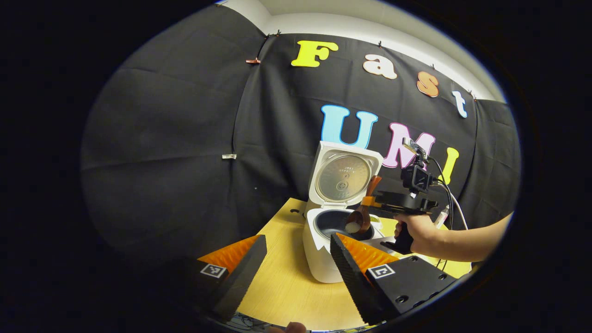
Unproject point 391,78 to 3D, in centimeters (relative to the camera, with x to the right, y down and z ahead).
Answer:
(60.0, -66.0, 61.6)

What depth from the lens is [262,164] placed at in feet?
2.960

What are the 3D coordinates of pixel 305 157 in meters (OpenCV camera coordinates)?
(0.046, -0.085, 0.855)

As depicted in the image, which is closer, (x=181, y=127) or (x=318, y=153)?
(x=318, y=153)

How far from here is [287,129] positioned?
831 mm

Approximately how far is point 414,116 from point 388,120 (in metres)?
0.203

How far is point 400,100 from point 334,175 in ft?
2.400

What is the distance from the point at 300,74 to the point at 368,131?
1.847 feet

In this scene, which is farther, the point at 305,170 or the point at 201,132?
the point at 305,170

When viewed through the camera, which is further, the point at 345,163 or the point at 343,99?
the point at 343,99

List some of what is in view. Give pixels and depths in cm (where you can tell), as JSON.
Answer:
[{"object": "little white rice", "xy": [352, 226]}, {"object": "wooden table", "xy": [282, 291]}, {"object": "rice cooker", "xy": [325, 258], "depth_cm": 27.0}, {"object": "raised lid", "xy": [345, 175], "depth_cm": 47.9}]

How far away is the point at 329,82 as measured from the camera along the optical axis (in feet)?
2.348

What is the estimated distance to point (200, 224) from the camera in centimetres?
67.7

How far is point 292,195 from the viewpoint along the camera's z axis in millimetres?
942

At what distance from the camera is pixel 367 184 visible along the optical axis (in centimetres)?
49.5

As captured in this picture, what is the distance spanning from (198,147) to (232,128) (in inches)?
10.48

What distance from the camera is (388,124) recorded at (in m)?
0.705

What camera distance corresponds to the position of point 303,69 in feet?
2.336
